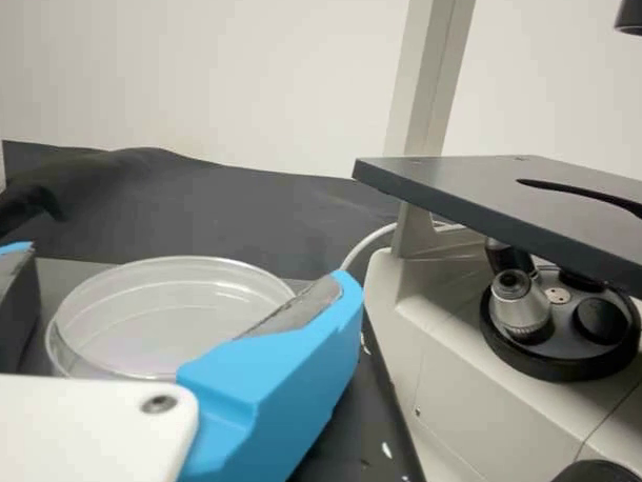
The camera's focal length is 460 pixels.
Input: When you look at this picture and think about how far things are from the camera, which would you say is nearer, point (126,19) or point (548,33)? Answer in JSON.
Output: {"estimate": "point (548,33)"}
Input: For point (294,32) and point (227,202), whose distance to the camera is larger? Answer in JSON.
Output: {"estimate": "point (294,32)"}
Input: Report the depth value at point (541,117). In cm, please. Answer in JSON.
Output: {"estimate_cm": 73.8}
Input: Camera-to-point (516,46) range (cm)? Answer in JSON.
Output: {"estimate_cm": 72.1}
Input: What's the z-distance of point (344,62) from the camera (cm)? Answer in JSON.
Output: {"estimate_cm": 75.8}
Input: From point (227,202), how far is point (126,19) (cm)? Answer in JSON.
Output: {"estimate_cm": 42.0}
